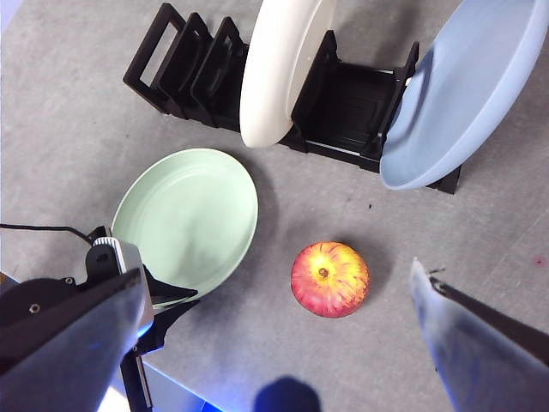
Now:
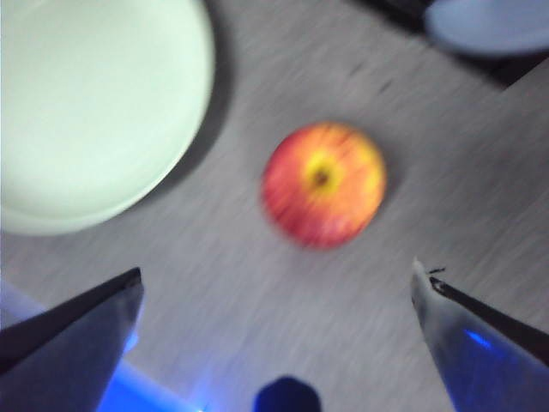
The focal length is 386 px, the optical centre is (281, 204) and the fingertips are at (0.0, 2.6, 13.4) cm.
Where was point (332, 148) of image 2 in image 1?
[326, 254]
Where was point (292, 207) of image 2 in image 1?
[307, 292]
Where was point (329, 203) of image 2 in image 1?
[330, 286]
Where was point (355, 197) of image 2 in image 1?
[345, 281]
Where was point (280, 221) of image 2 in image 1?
[302, 301]
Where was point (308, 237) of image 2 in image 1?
[320, 309]
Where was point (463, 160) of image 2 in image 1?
[434, 246]
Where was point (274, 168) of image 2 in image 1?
[295, 270]
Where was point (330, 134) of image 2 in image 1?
[324, 246]
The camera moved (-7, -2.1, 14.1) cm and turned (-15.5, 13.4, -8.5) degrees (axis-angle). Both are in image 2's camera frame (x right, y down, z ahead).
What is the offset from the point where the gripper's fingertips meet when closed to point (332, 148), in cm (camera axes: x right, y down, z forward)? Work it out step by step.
Same point in image 1: (326, 254)
Lens distortion: small
With the camera's turn undone = (326, 254) rotated by (15.5, -13.4, 8.5) degrees = (235, 148)
Parallax in x = 235 - 332 = -97 px
Pixels from centre = 235 - 281 = -46 px
Depth = (focal length * move right - pixels from centre * move ahead) / parallax = (386 * (-7) - (-46) * 14.1) / (-97) = (-2702 - (-648.6)) / (-97) = -2053.4 / (-97) = 21.2 cm
Right of the camera = (x - centre x) * depth / focal length = (332 - 281) * 21.2 / 386 = 2.8 cm
Down from the camera = (y - centre y) * depth / focal length = (148 - 204) * 21.2 / 386 = -3.1 cm
Offset = (right, down, depth) - fingertips = (2.8, -3.1, 21.2) - (0.0, 2.6, 13.4) = (2.8, -5.7, 7.8) cm
Between the fingers? no
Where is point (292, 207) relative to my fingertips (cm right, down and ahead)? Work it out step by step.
Same point in image 1: (307, 292)
Lens distortion: small
With the camera's turn undone = (307, 292) rotated by (15.5, -13.4, 8.5) degrees = (211, 183)
Parallax in x = 211 - 292 = -81 px
Pixels from centre = 211 - 281 = -70 px
Depth = (focal length * move right - pixels from centre * move ahead) / parallax = (386 * (-7) - (-70) * 14.1) / (-81) = (-2702 - (-987)) / (-81) = -1715 / (-81) = 21.2 cm
Right of the camera = (x - centre x) * depth / focal length = (292 - 281) * 21.2 / 386 = 0.6 cm
Down from the camera = (y - centre y) * depth / focal length = (207 - 204) * 21.2 / 386 = 0.2 cm
Offset = (right, down, depth) - fingertips = (0.6, 0.2, 21.2) - (0.0, 2.6, 13.4) = (0.6, -2.4, 7.8) cm
Between the fingers? no
